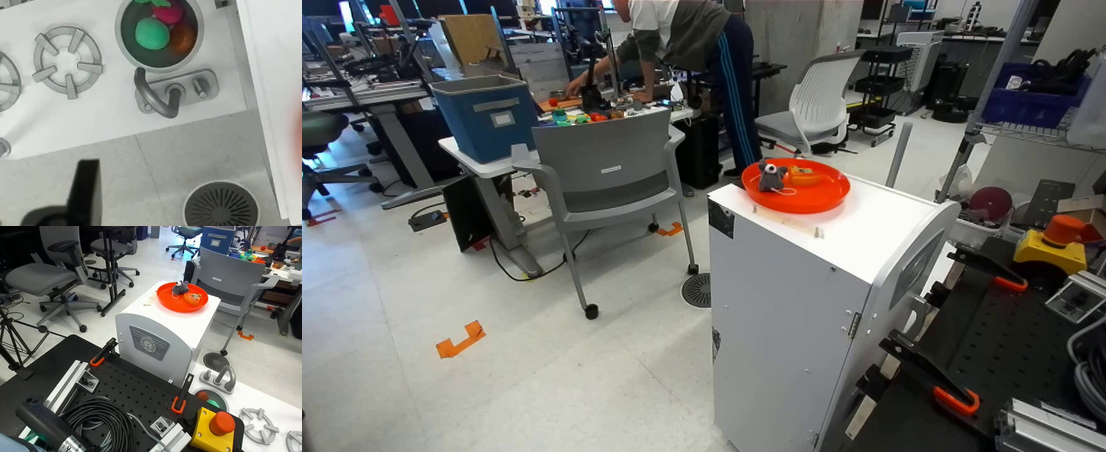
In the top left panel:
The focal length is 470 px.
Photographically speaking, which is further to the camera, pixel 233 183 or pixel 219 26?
pixel 233 183

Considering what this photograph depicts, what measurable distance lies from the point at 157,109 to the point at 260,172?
80.9 cm

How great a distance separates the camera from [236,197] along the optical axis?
1483mm

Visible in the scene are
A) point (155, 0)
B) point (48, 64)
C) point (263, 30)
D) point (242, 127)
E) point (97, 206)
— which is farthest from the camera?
point (242, 127)

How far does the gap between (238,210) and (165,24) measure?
0.81 metres

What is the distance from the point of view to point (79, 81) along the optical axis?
0.93m

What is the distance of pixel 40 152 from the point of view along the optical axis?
1.00 metres

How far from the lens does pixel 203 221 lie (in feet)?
5.01

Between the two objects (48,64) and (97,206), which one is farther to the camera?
(48,64)

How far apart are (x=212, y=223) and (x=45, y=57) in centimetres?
87.0

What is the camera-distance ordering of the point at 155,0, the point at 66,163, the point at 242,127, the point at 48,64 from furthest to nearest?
1. the point at 66,163
2. the point at 242,127
3. the point at 48,64
4. the point at 155,0

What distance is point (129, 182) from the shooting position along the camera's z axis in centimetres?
152.6

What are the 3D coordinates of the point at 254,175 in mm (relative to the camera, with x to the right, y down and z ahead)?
(324, 197, 1467)

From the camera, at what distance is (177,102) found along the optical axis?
851mm

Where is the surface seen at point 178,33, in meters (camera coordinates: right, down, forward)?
(0.052, -0.151, 0.896)

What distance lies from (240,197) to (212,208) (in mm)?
97

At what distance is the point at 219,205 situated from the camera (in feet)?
4.92

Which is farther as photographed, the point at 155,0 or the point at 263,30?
the point at 155,0

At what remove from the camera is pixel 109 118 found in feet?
3.13

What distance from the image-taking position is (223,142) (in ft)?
4.74

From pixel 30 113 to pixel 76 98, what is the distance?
106 millimetres

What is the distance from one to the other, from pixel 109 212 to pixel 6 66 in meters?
0.79

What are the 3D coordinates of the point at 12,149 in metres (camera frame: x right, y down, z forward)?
(-0.297, 0.080, 1.002)
